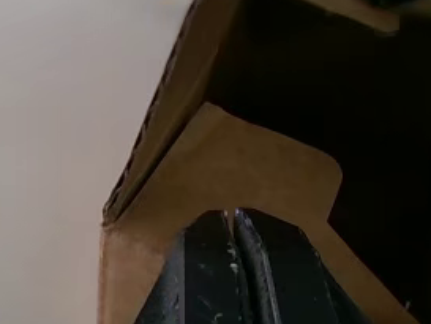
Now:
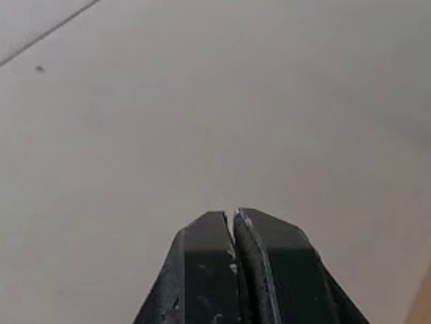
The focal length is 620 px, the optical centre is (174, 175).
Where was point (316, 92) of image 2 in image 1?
[66, 19]
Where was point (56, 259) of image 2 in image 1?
out of view
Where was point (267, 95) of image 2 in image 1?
[5, 31]
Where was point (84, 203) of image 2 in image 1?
out of view
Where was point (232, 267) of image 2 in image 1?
on the gripper
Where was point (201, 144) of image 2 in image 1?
out of view
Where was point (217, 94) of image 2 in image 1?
out of view
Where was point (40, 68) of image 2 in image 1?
out of view
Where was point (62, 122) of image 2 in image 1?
out of view
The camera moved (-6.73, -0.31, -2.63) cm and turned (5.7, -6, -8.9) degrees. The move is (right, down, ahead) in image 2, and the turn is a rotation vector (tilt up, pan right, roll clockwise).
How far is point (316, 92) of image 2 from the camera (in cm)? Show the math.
Match in image 1: (66, 19)
Lens distortion: small
Corrected for the turn = (66, 19) rotated by (-5.7, 6, 8.9) degrees = (153, 75)
Disparity in x = 153 - 316 = -163 px
Pixels from centre = 153 - 174 = -21 px
Depth = (focal length · move right - pixels from centre · move ahead) / disparity = (620 · (-6.73) - (-21) · (-2.63)) / (-163) = (-4172.6 - 55.23) / (-163) = -4227.83 / (-163) = 25.9 cm
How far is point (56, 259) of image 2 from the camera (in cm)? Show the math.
Match in image 1: out of view, so can't triangulate
Depth ≈ 18.5 cm
